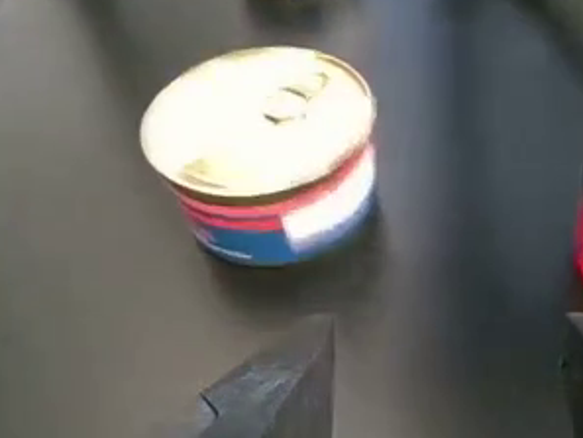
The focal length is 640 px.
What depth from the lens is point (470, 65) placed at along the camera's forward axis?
32.5cm

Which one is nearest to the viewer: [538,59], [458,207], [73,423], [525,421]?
[525,421]

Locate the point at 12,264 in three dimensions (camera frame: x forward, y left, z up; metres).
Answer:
(0.281, 0.111, -0.019)

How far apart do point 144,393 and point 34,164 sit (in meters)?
0.151

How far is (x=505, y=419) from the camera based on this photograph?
0.192m

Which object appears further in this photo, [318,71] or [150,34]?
[150,34]

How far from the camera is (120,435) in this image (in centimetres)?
21.6

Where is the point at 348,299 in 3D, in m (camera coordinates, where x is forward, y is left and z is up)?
(0.236, -0.022, -0.030)

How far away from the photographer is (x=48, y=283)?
0.270 meters

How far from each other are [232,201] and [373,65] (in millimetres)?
151

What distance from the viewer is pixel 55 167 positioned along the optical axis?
32.2 cm

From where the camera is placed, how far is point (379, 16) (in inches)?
14.65

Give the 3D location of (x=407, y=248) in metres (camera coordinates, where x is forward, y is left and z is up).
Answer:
(0.247, -0.046, -0.012)

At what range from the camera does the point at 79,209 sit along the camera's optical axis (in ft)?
0.979

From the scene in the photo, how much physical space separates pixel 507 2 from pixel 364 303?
0.749 ft

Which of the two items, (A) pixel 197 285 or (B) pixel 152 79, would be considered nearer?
(A) pixel 197 285

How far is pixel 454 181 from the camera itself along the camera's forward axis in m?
0.268

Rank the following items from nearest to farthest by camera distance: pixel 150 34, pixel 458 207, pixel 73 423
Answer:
pixel 73 423, pixel 458 207, pixel 150 34

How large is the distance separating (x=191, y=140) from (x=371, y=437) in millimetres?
124

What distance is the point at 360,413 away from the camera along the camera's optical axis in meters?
0.204

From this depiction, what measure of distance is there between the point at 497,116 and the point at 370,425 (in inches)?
6.43

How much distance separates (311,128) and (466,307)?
87mm
